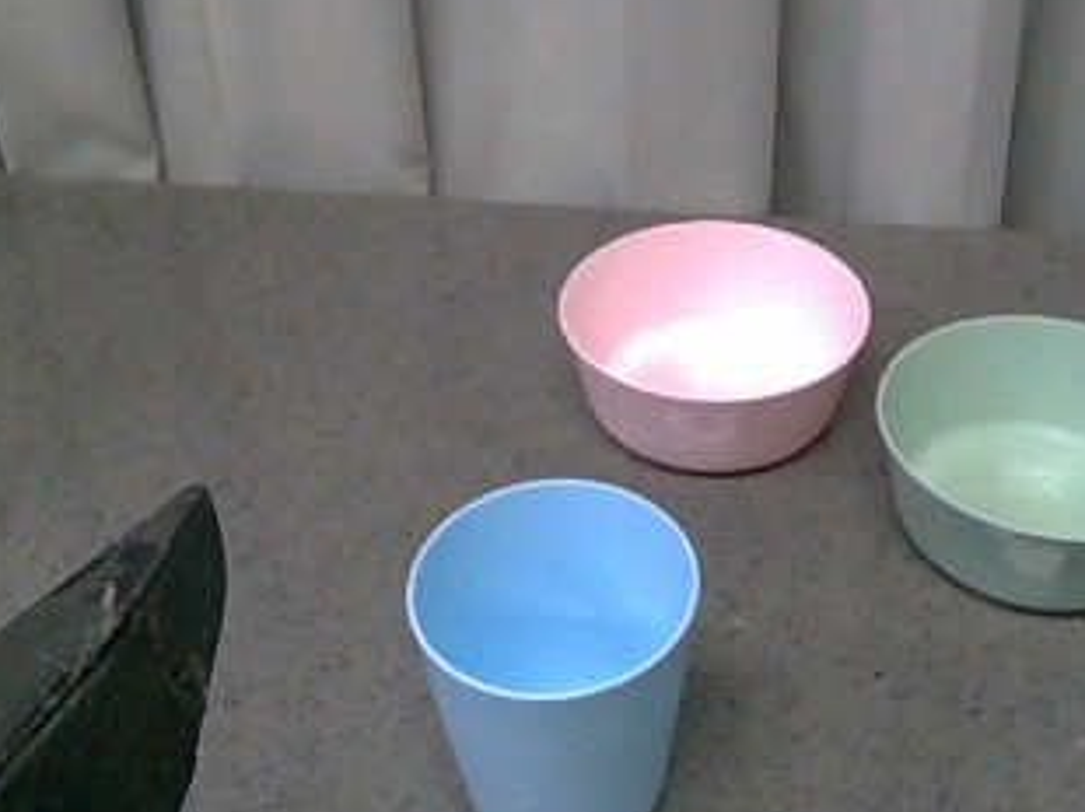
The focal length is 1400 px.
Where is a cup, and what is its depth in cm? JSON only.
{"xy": [554, 589], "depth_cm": 40.9}
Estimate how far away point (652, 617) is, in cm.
39.8
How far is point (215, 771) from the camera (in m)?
0.413
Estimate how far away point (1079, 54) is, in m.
0.673
